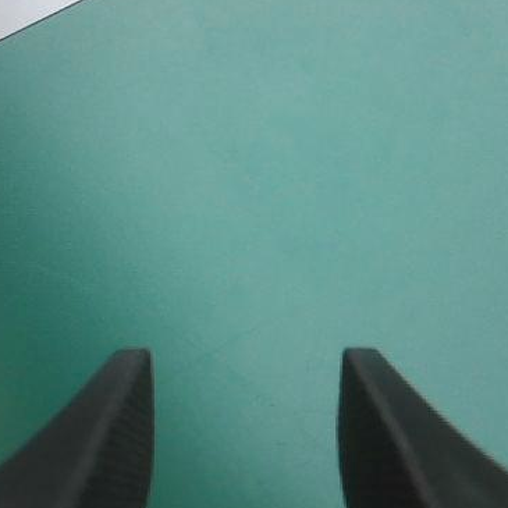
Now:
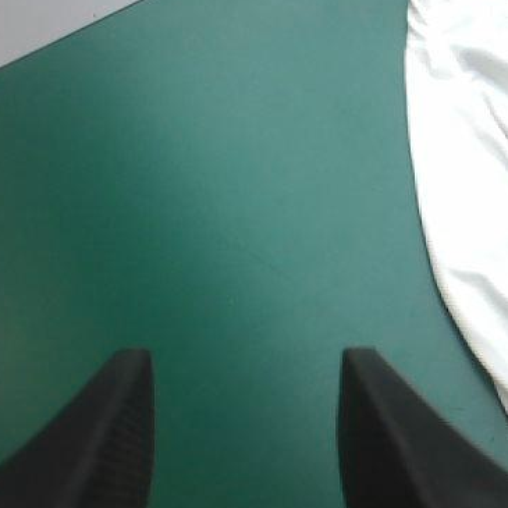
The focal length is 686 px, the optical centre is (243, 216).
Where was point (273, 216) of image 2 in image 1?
[164, 271]
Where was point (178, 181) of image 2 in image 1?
[61, 238]
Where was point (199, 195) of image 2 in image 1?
[84, 252]
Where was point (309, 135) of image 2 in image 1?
[198, 184]
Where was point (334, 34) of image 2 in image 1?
[219, 76]
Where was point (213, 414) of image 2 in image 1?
hidden
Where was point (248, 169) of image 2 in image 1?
[135, 221]
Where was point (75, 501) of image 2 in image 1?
on the gripper
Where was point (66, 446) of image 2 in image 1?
on the gripper
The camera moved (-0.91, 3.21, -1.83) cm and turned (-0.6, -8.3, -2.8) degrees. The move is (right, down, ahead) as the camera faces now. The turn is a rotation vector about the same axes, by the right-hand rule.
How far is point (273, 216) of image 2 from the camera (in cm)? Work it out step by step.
In image 1: (164, 271)
Lens distortion: small
Without the rotation = (164, 271) rotated by (0.6, 8.3, 2.8) degrees = (261, 262)
Disparity in y = 262 - 216 = 46 px
Pixels from centre = 262 - 216 = 46 px
Depth = (focal length * move down - pixels from centre * move ahead) / disparity = (686 * 3.21 - 46 * (-1.83)) / 46 = (2202.06 - (-84.18)) / 46 = 2286.24 / 46 = 49.7 cm
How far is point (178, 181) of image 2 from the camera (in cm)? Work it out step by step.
In image 1: (61, 238)
Lens distortion: small
Without the rotation = (61, 238) rotated by (0.6, 8.3, 2.8) degrees = (163, 224)
Disparity in y = 224 - 181 = 43 px
Pixels from centre = 224 - 216 = 8 px
Depth = (focal length * move down - pixels from centre * move ahead) / disparity = (686 * 3.21 - 8 * (-1.83)) / 43 = (2202.06 - (-14.64)) / 43 = 2216.7 / 43 = 51.6 cm
